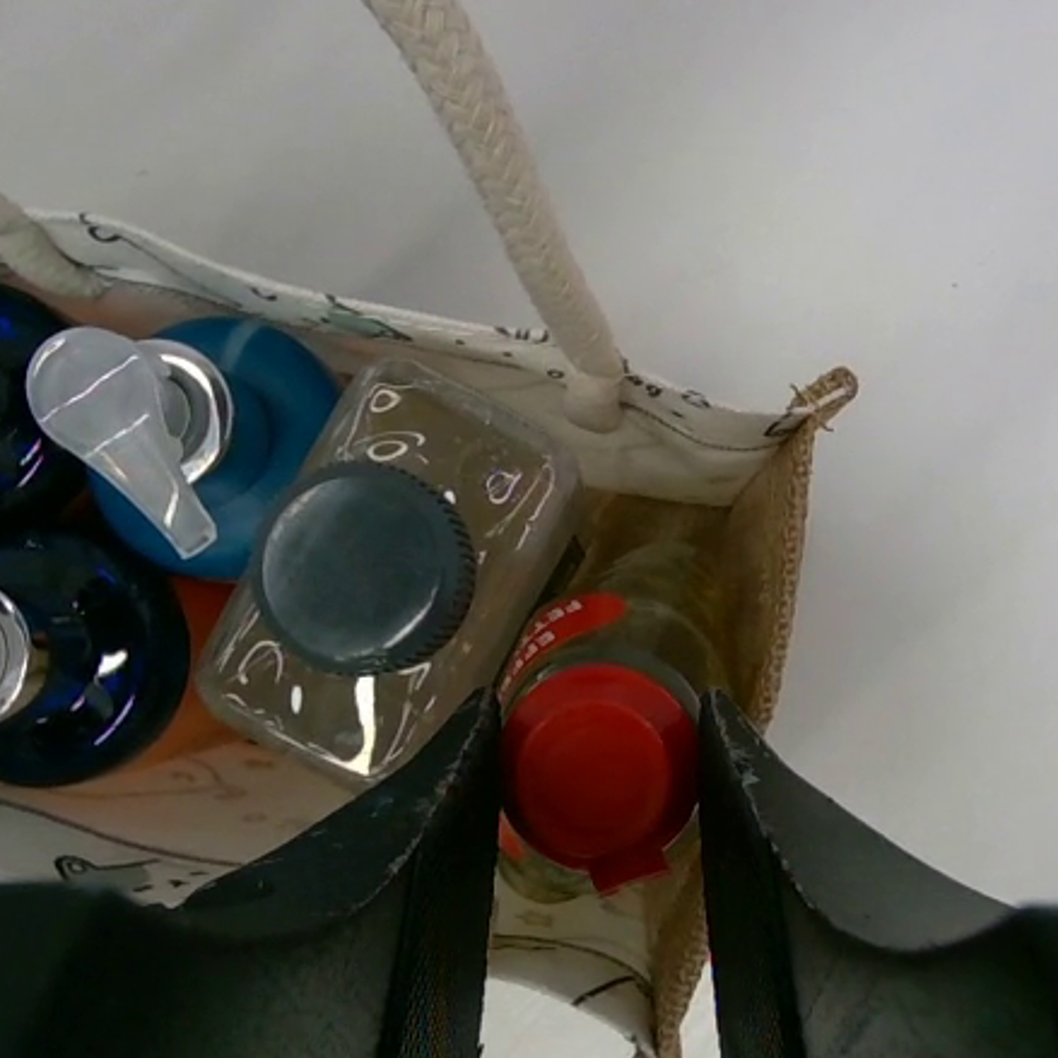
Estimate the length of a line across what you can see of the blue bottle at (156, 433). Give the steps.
True span ≈ 4.7 cm
Edge pixels: (108, 521), (220, 318)
Span in the image = √((220 - 108)² + (521 - 318)²) = 232 px
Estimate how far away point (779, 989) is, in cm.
7.6
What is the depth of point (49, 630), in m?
0.181
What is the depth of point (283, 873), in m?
0.079
